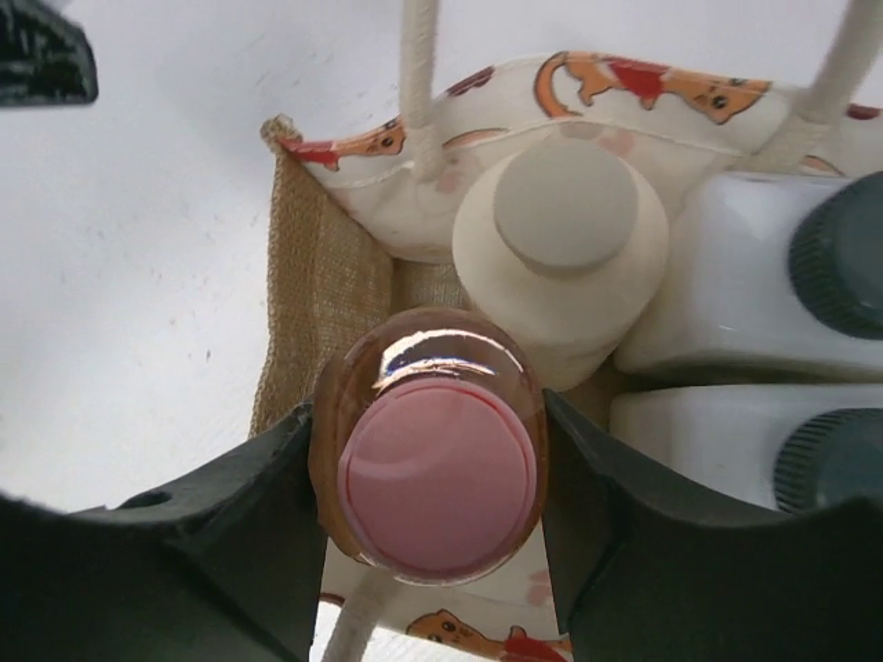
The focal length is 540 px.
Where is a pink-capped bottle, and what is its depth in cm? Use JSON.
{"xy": [428, 451], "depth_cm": 9.2}
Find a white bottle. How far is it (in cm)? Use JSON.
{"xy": [562, 228], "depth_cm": 14.4}
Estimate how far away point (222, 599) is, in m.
0.066
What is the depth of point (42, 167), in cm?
37.8
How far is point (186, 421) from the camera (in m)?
0.330
